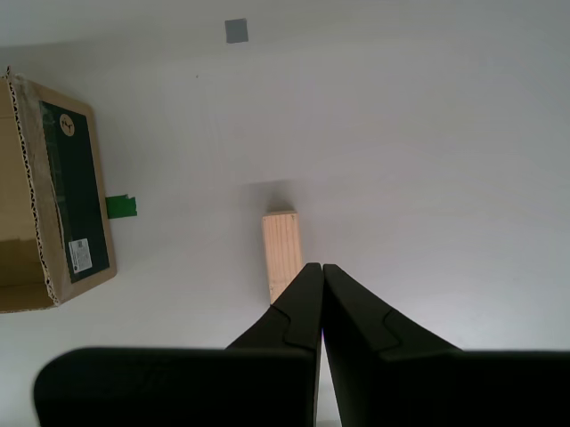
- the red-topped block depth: Red-topped block not visible
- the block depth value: 35 centimeters
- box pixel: [62, 214]
